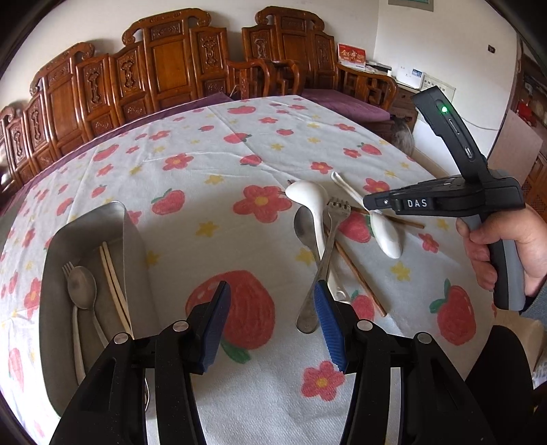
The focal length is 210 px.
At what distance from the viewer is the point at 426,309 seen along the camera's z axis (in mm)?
166

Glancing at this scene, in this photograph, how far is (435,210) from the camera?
0.393ft

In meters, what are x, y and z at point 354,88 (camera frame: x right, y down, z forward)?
(0.558, -0.993, 1.124)

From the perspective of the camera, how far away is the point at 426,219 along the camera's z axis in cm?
25.2

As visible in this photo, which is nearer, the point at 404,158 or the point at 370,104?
the point at 404,158

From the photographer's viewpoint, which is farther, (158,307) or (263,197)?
(263,197)

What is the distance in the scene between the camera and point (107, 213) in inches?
7.11

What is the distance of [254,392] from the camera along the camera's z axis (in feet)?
0.413

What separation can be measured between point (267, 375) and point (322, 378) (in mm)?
43

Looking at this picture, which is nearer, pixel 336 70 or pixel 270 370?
pixel 270 370

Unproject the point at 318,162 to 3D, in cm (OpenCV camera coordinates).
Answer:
(7.3, -11.6, 32.5)

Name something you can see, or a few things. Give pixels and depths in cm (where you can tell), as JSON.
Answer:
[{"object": "steel tray", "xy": [132, 246], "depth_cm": 16.2}, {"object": "spoon", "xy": [82, 286]}]

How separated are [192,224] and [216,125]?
0.305 metres

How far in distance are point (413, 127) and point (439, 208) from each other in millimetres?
1828

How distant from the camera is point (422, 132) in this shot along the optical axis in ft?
4.160

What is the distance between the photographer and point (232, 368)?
13.8cm

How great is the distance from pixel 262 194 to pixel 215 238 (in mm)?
87

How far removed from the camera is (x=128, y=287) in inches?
4.87
